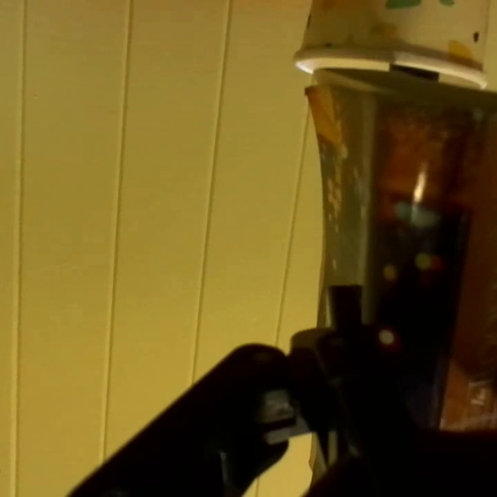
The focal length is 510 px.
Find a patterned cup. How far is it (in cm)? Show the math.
Pixel: (397, 32)
Opposite edges: (304, 37), (484, 44)
Size in pixels = sqrt((484 - 304)**2 + (44 - 37)**2) = 180 px
True size ~ 7.4 cm
Depth = focal length * true size / size in pixels = 510 * 7.4 / 180 = 21.0 cm
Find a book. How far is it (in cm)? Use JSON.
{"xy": [448, 234], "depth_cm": 11.3}
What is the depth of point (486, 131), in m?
0.103
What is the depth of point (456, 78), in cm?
20.2
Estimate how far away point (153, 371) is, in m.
0.508
